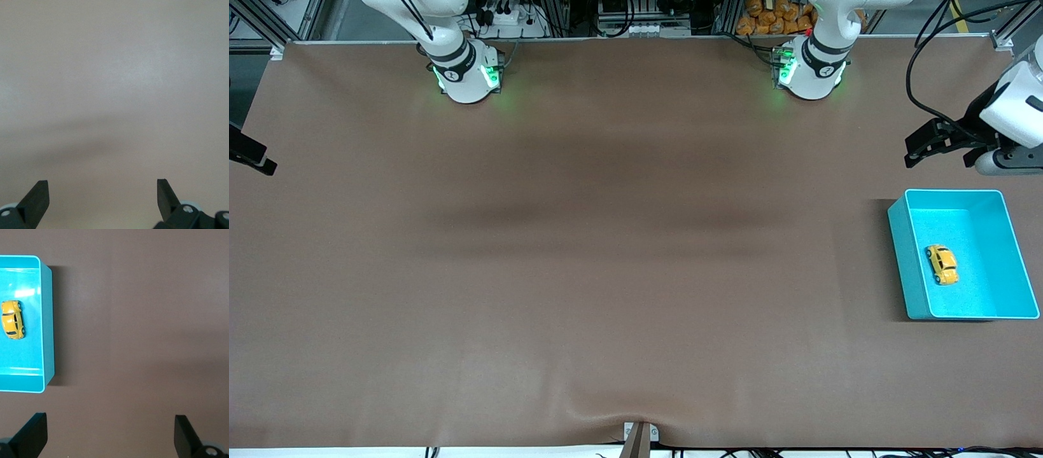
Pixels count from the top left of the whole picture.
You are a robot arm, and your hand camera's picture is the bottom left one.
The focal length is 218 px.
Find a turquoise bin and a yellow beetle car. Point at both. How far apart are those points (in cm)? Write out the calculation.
Turquoise bin: pixel (49, 320), depth ≈ 56.7 cm
Yellow beetle car: pixel (13, 319), depth ≈ 56.5 cm
Offset across the image ≈ 9.4 cm
Depth offset = 56.7 - 56.5 = 0.2 cm
Total distance = √(offset across the image² + depth offset²) = √(9.4² + 0.2²) = 9.4 cm
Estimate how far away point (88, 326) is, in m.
0.600
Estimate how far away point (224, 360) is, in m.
0.608
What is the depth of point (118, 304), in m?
0.588
